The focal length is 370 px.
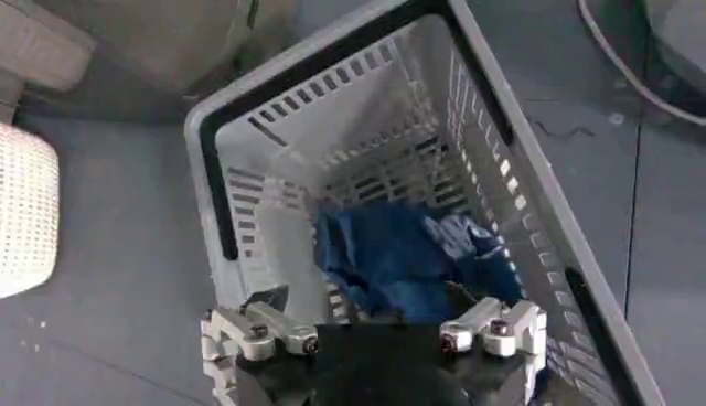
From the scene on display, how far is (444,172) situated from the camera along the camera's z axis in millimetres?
480

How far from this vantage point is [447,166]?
1.572ft

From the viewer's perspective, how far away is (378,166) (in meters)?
0.510

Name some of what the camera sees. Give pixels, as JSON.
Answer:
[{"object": "basket", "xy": [265, 222]}]
